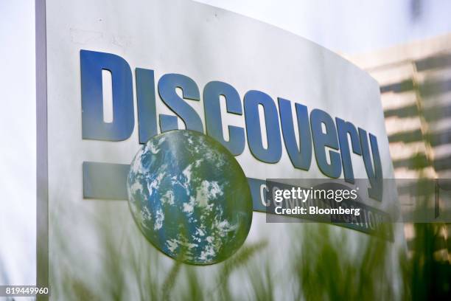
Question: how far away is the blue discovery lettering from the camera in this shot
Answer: 3.56 m or so.

